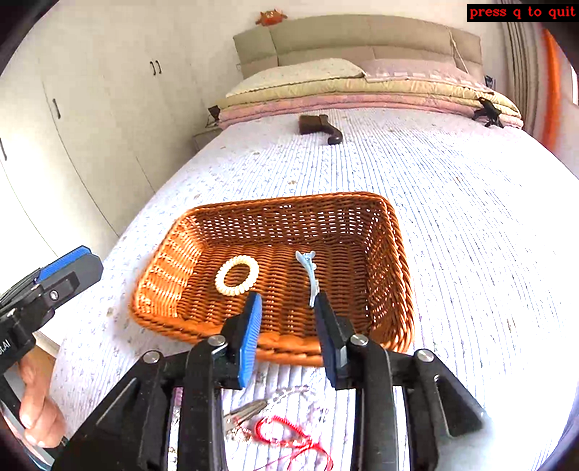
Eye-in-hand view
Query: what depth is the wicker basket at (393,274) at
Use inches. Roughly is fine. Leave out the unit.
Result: 7
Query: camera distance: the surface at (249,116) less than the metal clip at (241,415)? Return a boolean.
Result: False
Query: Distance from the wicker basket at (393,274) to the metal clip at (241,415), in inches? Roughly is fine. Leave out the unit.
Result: 7
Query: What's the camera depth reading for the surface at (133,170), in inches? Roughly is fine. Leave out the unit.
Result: 42
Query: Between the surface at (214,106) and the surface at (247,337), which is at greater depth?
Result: surface at (214,106)
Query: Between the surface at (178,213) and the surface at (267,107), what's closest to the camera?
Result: surface at (178,213)
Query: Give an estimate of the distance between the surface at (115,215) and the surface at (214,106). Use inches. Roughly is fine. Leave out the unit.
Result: 51
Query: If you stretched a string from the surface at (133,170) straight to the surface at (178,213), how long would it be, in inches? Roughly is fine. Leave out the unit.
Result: 40
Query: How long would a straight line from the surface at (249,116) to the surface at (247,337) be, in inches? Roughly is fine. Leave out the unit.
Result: 44
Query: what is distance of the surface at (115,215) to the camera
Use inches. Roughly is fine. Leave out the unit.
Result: 38
